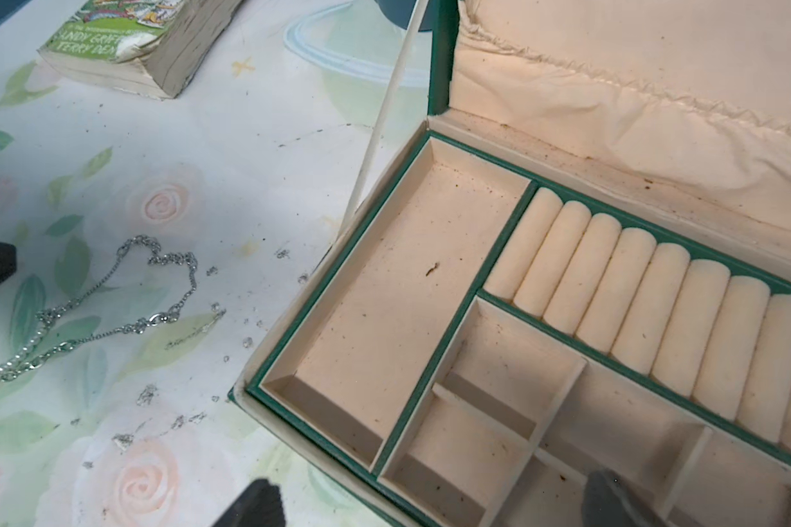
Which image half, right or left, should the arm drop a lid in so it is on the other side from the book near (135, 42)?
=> right
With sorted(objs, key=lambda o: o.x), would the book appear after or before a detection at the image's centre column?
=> before
